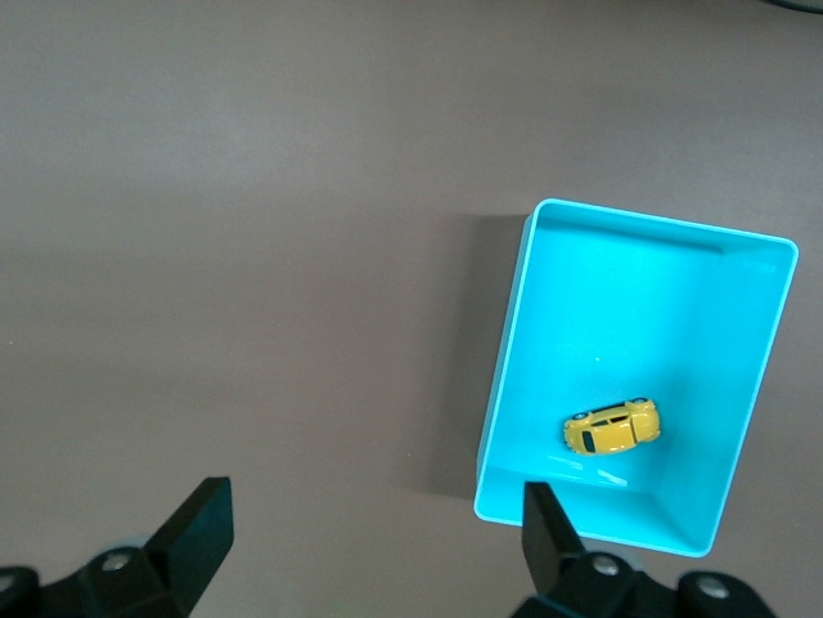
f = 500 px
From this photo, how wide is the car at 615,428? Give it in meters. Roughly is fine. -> About 0.05 m, judging by the image.
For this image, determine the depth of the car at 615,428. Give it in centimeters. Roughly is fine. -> Maybe 54 cm.
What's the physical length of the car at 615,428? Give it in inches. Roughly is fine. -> It comes to about 4 in.
